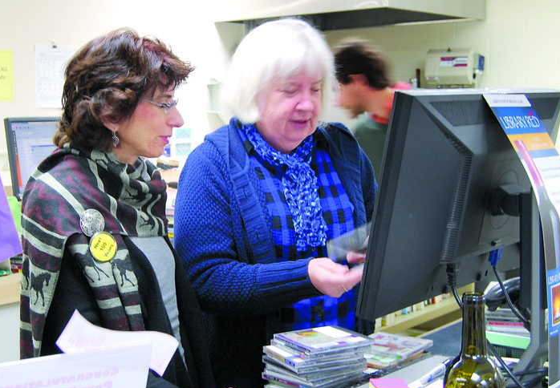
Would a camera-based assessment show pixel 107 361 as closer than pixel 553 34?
Yes

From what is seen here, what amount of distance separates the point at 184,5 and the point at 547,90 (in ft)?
10.9

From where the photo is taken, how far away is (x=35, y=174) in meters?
1.22

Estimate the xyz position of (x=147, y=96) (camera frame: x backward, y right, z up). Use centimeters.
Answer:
(-129, -27, 20)

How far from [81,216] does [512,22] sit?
301cm

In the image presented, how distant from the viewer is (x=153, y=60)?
129cm

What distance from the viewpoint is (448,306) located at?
2938 millimetres

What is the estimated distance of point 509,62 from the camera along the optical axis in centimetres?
347

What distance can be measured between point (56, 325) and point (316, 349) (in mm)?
460

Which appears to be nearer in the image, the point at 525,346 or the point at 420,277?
the point at 420,277

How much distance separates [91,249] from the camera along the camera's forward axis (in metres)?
1.13

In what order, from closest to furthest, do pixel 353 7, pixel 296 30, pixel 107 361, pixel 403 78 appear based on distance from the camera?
pixel 107 361 → pixel 296 30 → pixel 353 7 → pixel 403 78

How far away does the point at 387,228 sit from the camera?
915 millimetres

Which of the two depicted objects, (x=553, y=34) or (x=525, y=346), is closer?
(x=525, y=346)

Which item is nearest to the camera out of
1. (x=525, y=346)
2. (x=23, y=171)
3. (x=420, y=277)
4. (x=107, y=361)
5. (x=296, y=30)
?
(x=107, y=361)

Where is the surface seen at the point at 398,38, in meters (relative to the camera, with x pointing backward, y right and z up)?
(-3.90, 0.73, 0.96)

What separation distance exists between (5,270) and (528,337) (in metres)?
1.75

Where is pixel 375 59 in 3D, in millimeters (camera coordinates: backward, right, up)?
(-2633, 399, 560)

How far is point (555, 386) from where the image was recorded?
102 cm

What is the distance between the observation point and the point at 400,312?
2.74m

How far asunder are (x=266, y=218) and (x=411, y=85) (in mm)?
2301

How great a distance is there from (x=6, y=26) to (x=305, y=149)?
7.99 ft

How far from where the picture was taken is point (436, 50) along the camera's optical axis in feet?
12.0
